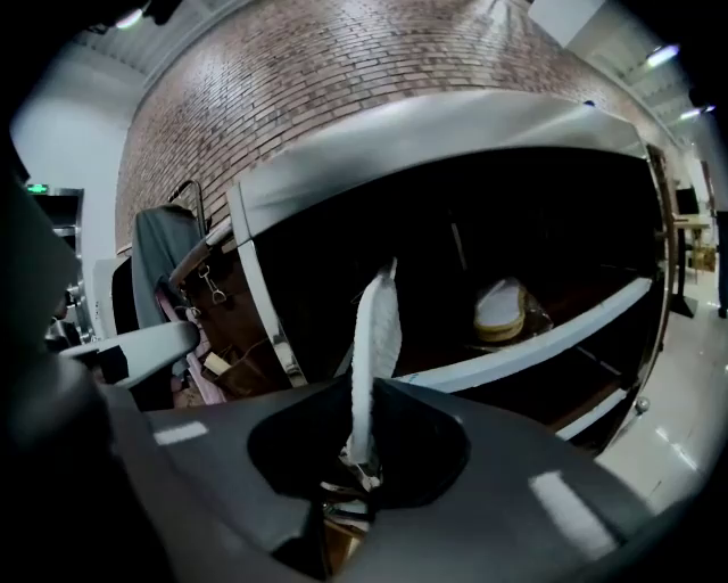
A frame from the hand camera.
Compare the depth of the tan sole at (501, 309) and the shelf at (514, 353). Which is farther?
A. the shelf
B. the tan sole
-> B
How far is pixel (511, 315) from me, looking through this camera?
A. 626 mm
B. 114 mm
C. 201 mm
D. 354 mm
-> C
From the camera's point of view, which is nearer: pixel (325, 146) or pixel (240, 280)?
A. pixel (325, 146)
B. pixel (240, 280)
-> A
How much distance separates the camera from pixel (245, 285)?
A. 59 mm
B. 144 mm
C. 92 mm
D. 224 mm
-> D
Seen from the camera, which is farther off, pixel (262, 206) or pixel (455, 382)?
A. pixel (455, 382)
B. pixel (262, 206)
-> A
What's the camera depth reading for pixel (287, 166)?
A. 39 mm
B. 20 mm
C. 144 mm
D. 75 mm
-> C
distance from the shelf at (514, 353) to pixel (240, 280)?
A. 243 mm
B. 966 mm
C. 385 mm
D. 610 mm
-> C
